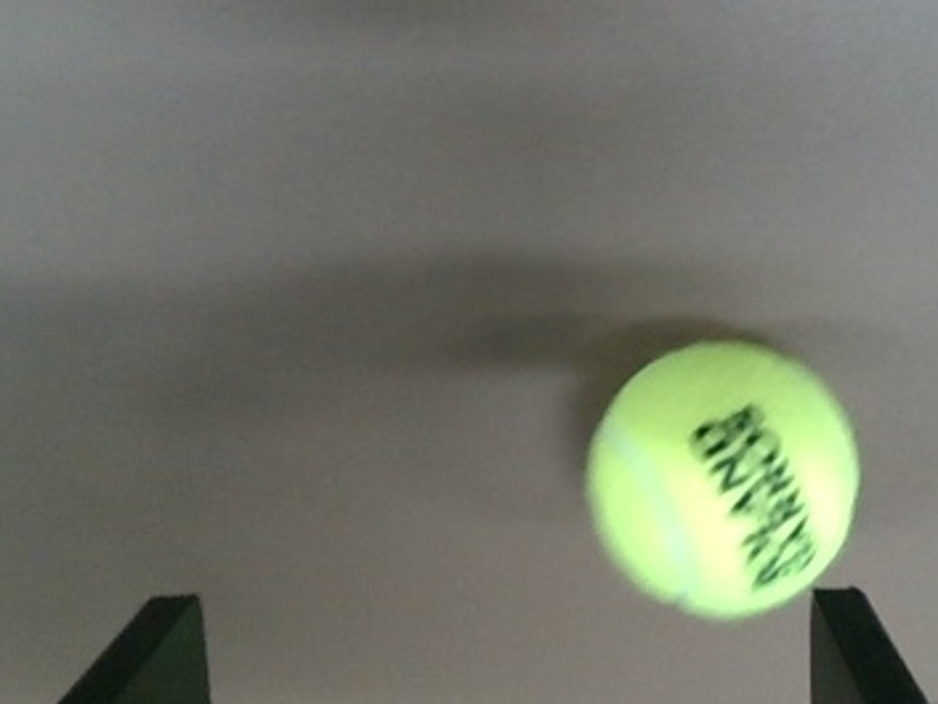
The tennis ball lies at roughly 24.0 centimeters from the camera.
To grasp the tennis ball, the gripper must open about 6.5 centimeters.
